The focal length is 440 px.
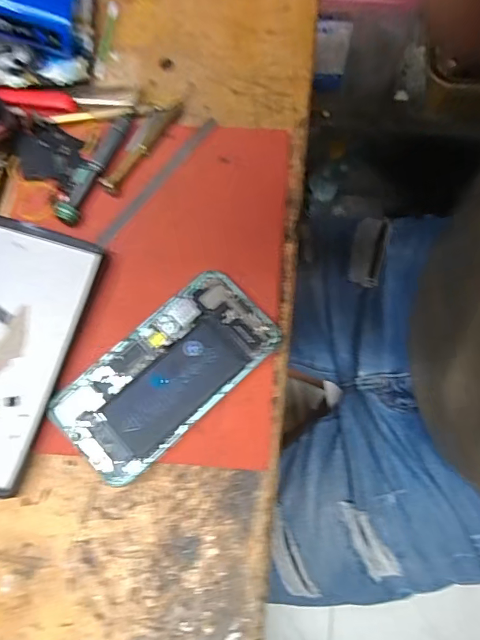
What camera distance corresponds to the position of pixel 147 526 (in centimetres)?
26.4

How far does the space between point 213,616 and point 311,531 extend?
8.42 inches

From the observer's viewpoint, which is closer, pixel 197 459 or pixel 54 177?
pixel 197 459

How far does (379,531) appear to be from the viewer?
0.407m

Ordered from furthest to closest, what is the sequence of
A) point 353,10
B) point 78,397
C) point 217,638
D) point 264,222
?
point 353,10 → point 264,222 → point 78,397 → point 217,638

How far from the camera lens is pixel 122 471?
269mm

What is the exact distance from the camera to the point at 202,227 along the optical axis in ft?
1.106

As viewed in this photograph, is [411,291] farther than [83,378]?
Yes

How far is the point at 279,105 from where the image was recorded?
1.236 ft

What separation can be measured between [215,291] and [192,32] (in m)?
0.231

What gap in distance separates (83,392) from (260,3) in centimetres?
35.0

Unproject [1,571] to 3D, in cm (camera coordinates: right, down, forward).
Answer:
(-15.1, 16.3, 25.5)

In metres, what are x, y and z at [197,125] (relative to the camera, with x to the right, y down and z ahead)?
(-0.033, -0.141, 0.367)

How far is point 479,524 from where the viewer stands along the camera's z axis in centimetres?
39.2

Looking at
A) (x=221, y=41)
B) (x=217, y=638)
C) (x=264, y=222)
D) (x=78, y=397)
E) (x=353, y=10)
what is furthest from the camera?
(x=353, y=10)

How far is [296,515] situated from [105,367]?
0.283m

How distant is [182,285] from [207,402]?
89 mm

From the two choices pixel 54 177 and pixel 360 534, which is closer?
pixel 54 177

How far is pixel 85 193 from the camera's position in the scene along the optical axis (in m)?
0.338

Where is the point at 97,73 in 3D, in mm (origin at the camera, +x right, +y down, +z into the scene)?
(-113, -187, 388)

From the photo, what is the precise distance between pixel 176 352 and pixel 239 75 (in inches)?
9.34

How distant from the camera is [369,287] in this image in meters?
0.486

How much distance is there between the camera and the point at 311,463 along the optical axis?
473 mm
